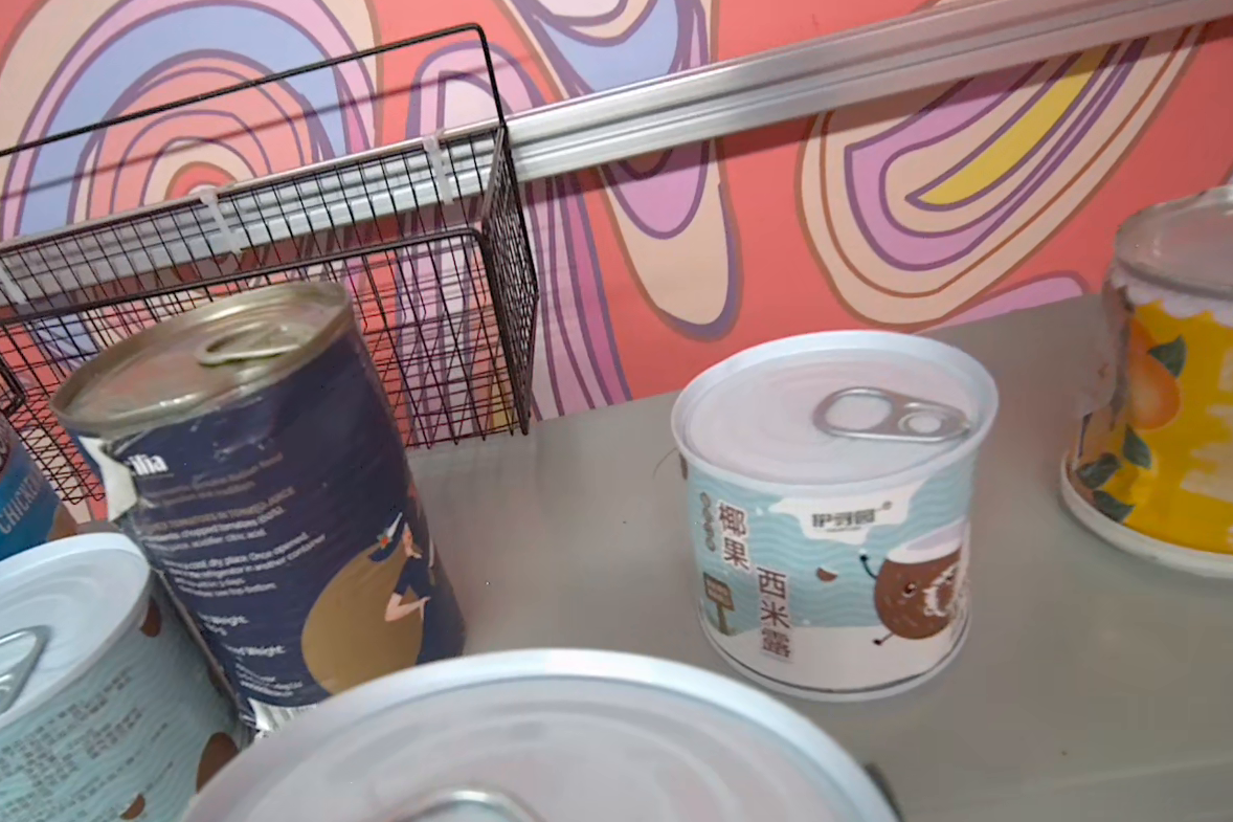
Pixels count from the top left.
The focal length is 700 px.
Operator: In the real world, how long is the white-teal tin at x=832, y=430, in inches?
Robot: 3.7
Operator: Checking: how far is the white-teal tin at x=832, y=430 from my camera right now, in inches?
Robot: 6.6
